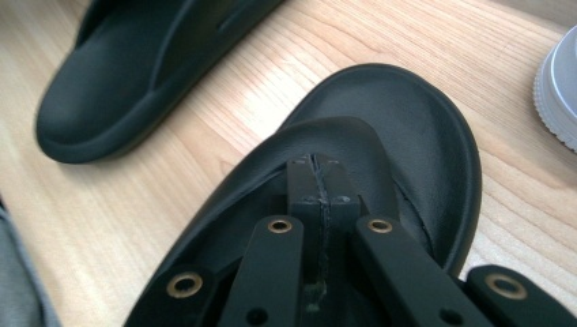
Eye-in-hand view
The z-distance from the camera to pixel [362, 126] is 16.2 cm.
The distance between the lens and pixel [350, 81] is 18.3 cm.
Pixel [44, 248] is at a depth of 18.5 cm.
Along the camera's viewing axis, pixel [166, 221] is 17.9 cm out.
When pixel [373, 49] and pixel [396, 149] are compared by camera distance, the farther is pixel [373, 49].
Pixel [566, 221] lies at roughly 14.7 cm from the camera.
